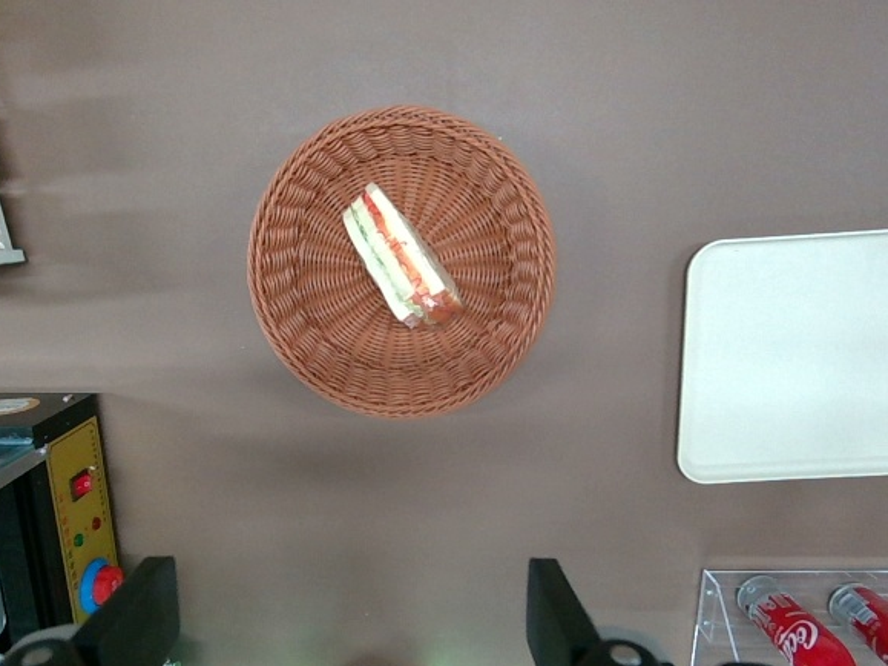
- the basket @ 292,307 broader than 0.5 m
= No.
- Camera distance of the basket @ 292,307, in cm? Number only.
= 61.0
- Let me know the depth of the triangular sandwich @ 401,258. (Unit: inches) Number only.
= 20.3
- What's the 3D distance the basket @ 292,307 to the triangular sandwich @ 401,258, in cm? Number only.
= 15.0
